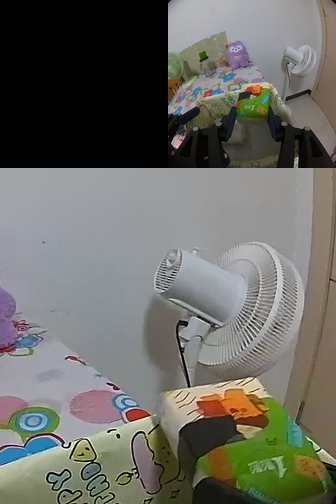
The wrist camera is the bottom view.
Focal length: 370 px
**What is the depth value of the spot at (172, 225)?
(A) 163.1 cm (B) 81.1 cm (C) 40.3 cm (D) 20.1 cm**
B

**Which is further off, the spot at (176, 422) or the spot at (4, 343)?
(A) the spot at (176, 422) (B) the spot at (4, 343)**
B

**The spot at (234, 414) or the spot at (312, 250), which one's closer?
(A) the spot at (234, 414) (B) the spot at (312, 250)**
A

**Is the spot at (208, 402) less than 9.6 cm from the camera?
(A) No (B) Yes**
A

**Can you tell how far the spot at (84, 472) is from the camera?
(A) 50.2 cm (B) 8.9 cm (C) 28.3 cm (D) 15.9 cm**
D

